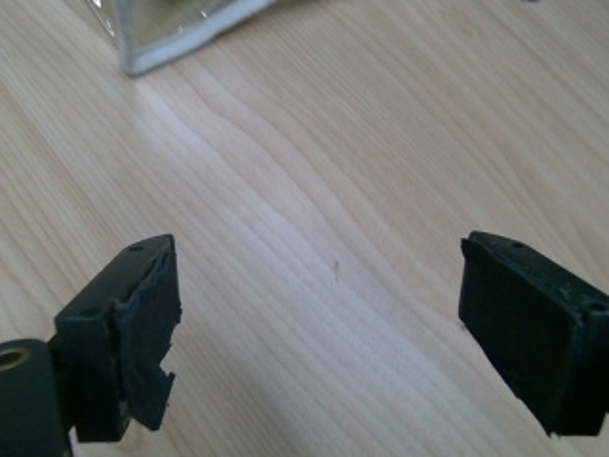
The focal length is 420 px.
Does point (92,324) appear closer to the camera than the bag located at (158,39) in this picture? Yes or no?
Yes

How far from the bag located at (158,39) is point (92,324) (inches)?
roughly 7.1 in

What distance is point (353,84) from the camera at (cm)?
Roughly 23.2 cm from the viewpoint.

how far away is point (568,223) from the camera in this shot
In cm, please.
24.4 cm or so.

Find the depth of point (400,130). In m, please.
Depth: 0.230 m.

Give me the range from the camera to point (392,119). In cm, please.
Its depth is about 23.1 cm.

